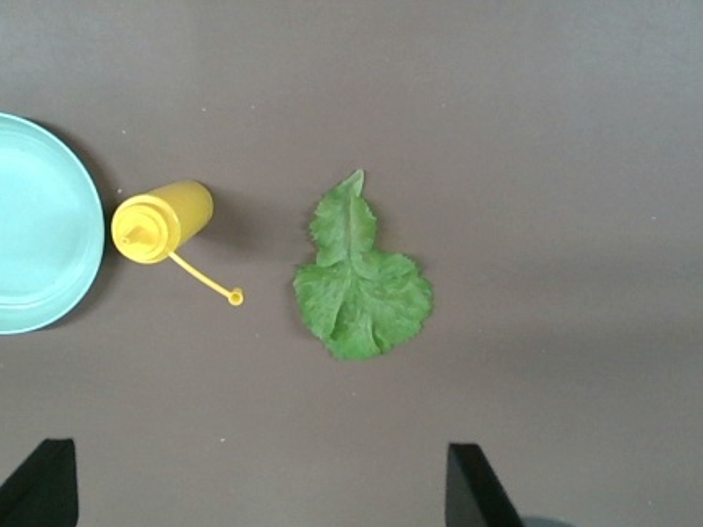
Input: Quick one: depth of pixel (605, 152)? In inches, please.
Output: That's 22.0 in.
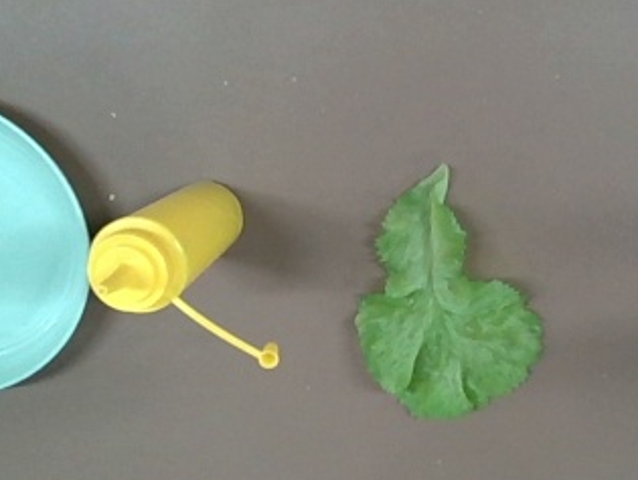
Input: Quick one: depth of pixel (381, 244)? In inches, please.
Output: That's 19.9 in.
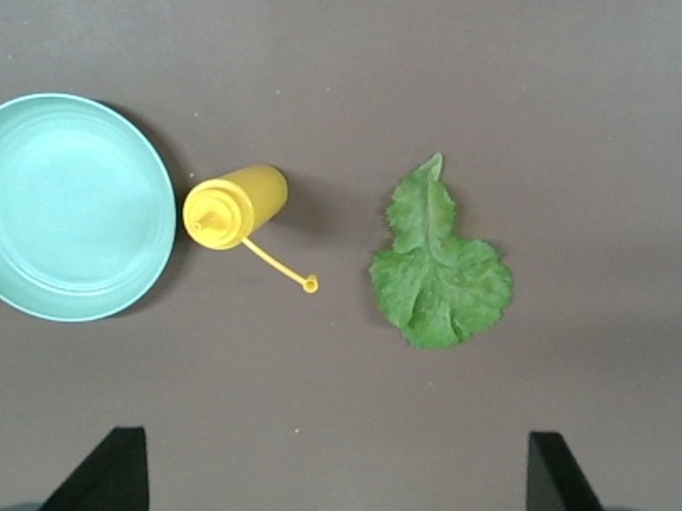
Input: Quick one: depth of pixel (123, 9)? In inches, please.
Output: That's 21.5 in.
